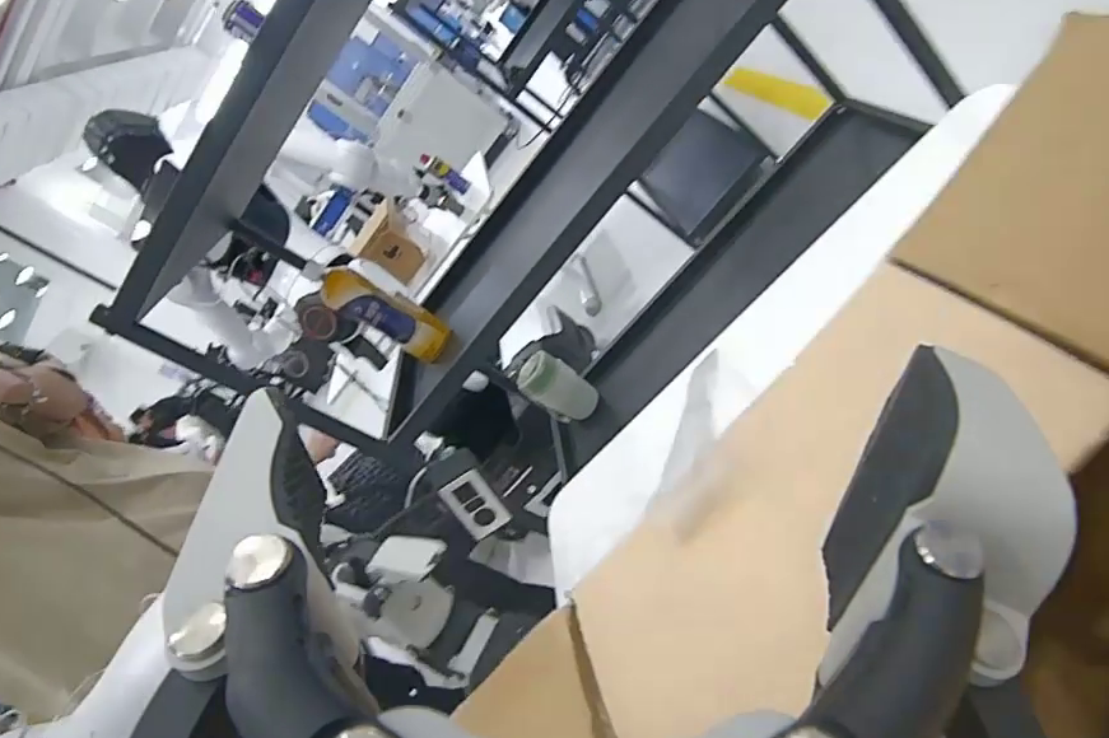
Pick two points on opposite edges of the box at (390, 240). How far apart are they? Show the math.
Physical span ≈ 20.5 cm
Edges: (366, 222), (421, 265)
Span in the image = √((421 - 366)² + (265 - 222)²) = 70 px
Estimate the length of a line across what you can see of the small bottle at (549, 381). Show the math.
Physical span ≈ 14.4 cm
Edges: (523, 364), (592, 410)
Span in the image = √((592 - 523)² + (410 - 364)²) = 83 px
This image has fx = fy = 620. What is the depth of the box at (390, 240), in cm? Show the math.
Distance = focal length × physical span / span in the image = 620 × 20.5 / 70 = 181.6 cm
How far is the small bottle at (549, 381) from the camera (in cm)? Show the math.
Distance = focal length × physical span / span in the image = 620 × 14.4 / 83 = 107.6 cm
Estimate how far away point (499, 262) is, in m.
0.851
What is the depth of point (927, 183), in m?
0.503
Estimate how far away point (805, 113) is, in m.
1.682
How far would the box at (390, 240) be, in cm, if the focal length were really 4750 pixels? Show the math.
Distance = focal length × physical span / span in the image = 4750 × 20.5 / 70 = 1391.1 cm
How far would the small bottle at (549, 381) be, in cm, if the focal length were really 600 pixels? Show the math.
Distance = focal length × physical span / span in the image = 600 × 14.4 / 83 = 104.1 cm
